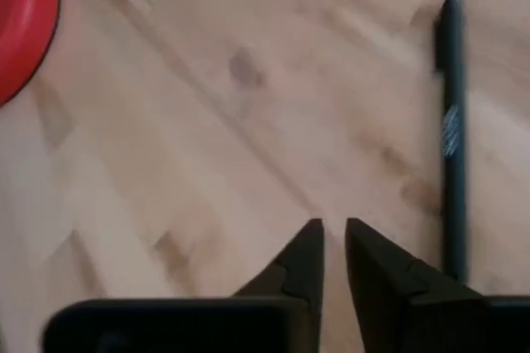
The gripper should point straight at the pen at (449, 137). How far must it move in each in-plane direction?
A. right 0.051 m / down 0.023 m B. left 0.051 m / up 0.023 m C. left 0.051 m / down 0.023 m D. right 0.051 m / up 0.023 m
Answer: D
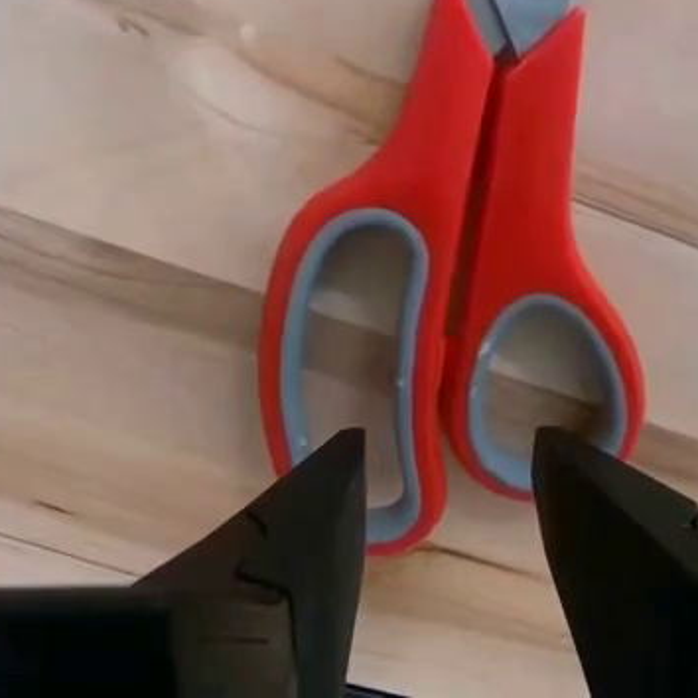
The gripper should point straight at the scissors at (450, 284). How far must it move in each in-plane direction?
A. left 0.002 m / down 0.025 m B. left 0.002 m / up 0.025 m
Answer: B
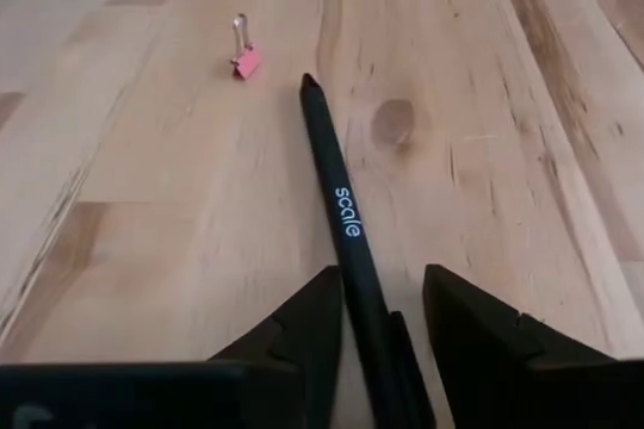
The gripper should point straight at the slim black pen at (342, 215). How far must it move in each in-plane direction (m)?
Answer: left 0.014 m / up 0.014 m
